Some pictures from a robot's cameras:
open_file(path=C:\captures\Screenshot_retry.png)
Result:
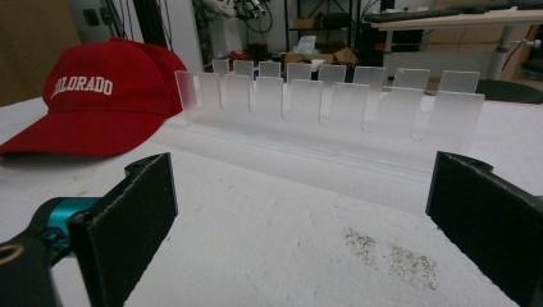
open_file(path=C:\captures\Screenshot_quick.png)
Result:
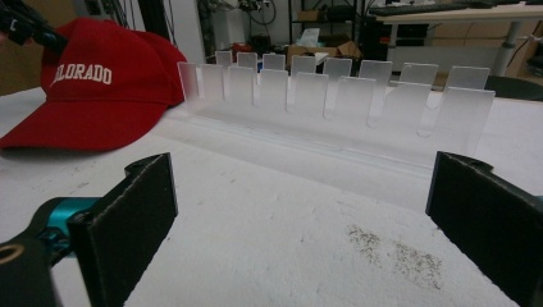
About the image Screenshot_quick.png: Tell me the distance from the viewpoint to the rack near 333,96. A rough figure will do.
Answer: 234 millimeters
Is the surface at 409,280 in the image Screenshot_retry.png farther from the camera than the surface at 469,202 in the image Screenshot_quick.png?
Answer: yes
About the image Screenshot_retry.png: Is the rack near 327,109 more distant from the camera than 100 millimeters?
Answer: yes
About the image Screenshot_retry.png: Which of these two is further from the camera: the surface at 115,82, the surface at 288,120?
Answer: the surface at 115,82
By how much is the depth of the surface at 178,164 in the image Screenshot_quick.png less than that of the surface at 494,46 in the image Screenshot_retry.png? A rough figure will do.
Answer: 1336 millimeters
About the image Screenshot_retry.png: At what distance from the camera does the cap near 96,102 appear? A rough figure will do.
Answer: 319 millimeters
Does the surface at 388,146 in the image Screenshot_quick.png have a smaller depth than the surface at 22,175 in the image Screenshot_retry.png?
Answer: yes
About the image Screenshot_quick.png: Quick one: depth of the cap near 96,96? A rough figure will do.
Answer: 329 millimeters
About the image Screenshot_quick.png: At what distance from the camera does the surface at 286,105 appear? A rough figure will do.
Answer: 265 millimeters
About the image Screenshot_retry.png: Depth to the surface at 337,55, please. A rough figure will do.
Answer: 2565 millimeters
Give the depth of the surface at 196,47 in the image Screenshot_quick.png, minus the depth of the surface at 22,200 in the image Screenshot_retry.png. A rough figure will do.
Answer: 2218 millimeters
